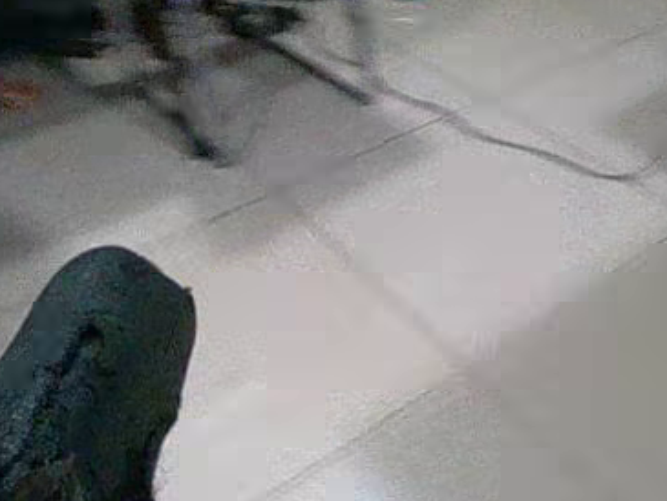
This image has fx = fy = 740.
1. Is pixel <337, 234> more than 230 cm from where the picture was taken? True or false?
false
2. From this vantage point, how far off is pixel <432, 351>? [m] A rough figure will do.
1.03
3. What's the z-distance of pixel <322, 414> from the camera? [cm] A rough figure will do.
98
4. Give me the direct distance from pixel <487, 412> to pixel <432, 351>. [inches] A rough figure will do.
5
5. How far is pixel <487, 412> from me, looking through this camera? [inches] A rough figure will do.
37
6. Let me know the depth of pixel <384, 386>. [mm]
1001
